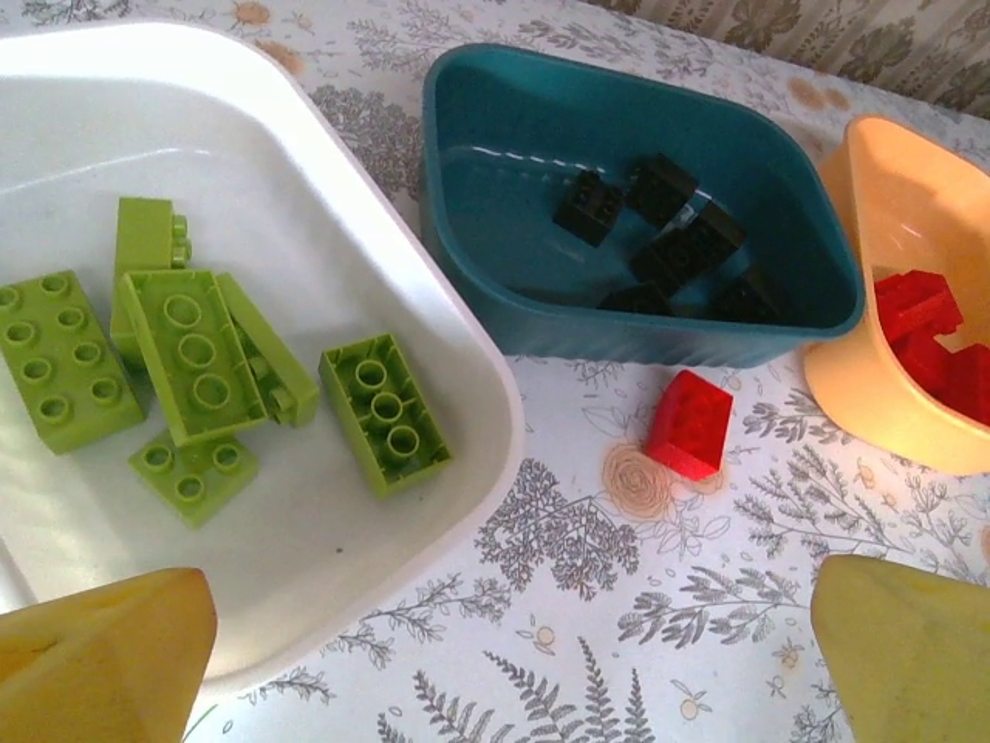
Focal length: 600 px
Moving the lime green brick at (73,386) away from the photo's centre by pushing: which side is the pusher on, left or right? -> right
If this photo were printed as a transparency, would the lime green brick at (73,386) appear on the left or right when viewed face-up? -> left
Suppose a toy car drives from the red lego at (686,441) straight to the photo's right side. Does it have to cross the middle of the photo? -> no
